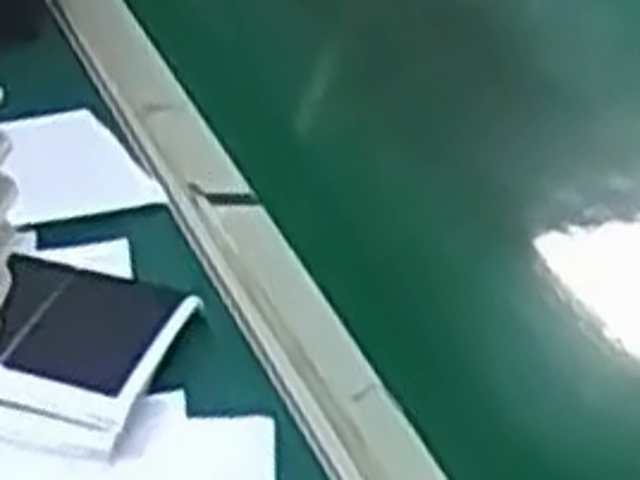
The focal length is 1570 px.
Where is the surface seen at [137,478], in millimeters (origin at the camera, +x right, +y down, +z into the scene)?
(-69, 90, 596)

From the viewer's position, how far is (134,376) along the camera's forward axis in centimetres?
61.9

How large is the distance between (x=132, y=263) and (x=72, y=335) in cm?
7.2

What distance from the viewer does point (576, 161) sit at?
2.875 m

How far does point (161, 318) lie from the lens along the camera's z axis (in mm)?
648

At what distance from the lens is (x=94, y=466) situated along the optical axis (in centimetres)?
59.9

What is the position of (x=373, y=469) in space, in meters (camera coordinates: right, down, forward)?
(0.020, 0.088, 0.614)

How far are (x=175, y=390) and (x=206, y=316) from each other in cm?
4.0

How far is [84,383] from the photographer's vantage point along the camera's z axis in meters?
0.612

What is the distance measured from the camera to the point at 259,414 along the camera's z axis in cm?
62.9

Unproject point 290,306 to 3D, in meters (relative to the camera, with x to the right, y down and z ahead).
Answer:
(-0.013, 0.029, 0.689)

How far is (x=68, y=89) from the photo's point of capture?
86.3 centimetres

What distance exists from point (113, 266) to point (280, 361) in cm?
9.6

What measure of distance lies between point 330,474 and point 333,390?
0.049 meters

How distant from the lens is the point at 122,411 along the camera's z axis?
0.609 meters

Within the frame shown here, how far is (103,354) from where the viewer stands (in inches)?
24.63

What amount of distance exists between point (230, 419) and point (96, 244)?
126 mm
